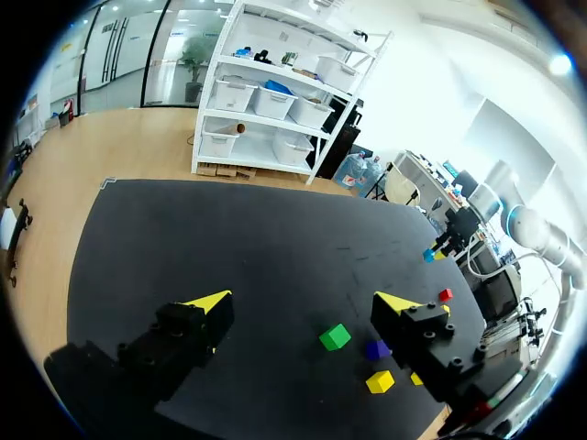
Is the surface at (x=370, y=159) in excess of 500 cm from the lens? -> no
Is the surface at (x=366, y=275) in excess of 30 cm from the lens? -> yes
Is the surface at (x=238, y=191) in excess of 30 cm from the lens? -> yes
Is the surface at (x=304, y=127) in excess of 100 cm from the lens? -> yes
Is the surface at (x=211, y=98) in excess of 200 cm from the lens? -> no
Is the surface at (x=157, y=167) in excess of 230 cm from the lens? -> no
